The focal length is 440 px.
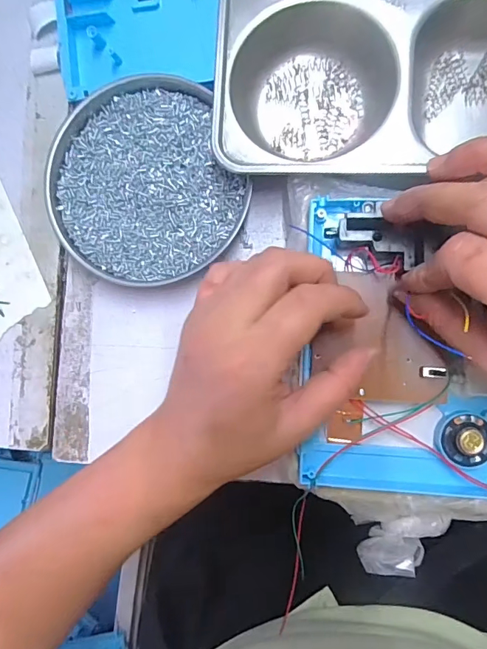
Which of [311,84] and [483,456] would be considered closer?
[483,456]

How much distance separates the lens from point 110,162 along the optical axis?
30.6 cm

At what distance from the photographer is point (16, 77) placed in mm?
319

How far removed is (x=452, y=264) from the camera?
0.18 meters

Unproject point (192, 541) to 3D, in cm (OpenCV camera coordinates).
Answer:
(-4.6, 19.4, 39.1)

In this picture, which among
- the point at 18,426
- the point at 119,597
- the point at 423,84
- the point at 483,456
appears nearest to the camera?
the point at 483,456

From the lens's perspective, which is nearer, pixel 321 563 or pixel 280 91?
pixel 280 91

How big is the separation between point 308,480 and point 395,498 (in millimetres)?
50

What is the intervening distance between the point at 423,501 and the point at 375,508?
0.03 metres

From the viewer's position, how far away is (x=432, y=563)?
307mm

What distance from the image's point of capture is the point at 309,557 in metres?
0.33

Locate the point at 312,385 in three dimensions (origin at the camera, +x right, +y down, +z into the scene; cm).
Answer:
(3.4, 3.0, 21.8)

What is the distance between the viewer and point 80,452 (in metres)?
0.31

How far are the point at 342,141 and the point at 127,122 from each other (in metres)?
0.15

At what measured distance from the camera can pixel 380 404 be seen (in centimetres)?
24.8

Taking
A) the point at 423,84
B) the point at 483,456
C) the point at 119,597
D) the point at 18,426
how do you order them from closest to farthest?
the point at 483,456 → the point at 423,84 → the point at 18,426 → the point at 119,597

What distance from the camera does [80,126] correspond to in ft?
0.98

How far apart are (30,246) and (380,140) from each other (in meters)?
0.25

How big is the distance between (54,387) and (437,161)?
27.7 cm

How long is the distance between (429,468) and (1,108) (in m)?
0.38

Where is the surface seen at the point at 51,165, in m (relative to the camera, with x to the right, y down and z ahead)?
(-0.130, -0.108, 0.297)

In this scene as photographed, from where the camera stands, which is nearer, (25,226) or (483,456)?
(483,456)

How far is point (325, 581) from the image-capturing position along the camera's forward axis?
32.2 cm
